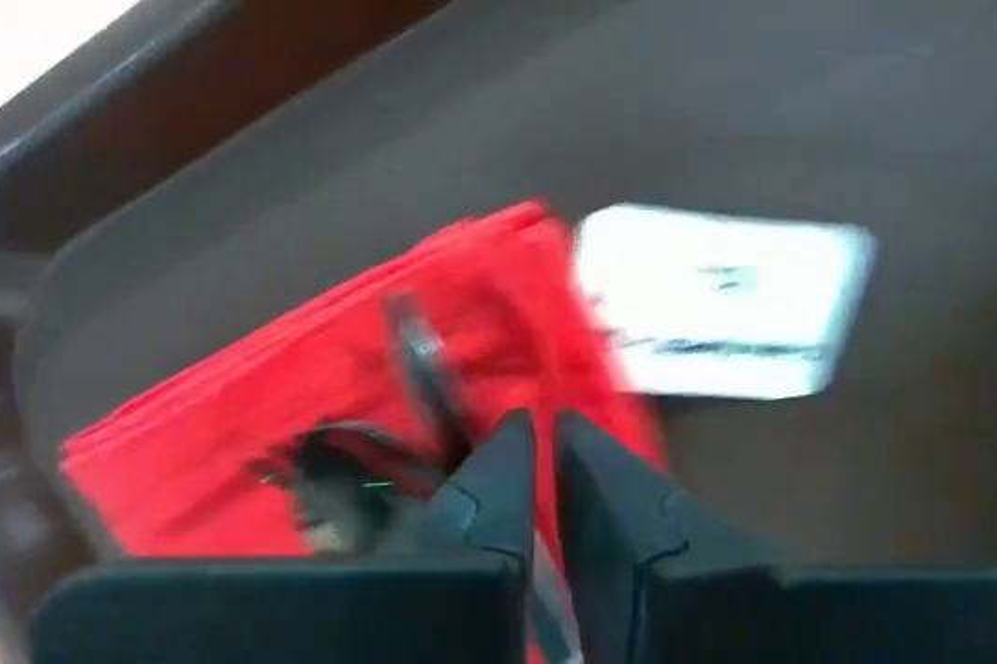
Input: Does pointing the jaws straight at the white label require an upward or a downward shift in the gripper camera image?
Output: up
Input: Relative to the hand, does the white label fall on the left or right?
Output: right
Input: Could you estimate how far the white label is from the camera? Report lengths in inches. Round it.
Output: 5 in
